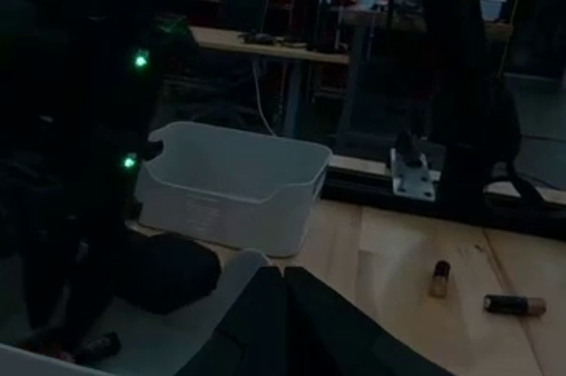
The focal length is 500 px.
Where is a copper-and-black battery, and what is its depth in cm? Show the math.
Location: (518, 305)
Edge pixels: (484, 303), (546, 307)
Apparent size = √((546 − 484)² + (307 − 303)²) = 62 px
Actual size ≈ 5.5 cm
Depth = focal length × actual size / apparent size = 500 × 5.5 / 62 = 44.4 cm
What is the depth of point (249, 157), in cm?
58.4
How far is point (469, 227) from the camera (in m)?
0.580
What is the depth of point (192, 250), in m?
0.288
